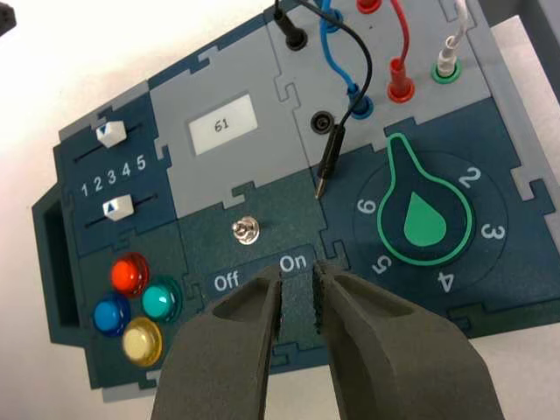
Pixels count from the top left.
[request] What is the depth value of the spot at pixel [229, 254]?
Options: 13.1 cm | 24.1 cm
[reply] 24.1 cm
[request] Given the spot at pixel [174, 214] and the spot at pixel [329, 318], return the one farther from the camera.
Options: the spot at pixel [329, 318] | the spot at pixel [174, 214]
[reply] the spot at pixel [174, 214]
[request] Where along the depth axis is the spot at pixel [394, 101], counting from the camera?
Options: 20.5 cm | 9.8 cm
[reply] 20.5 cm
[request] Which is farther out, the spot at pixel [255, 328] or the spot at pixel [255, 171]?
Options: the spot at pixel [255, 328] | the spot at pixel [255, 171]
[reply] the spot at pixel [255, 171]
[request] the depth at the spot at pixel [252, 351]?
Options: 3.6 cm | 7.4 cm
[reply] 7.4 cm
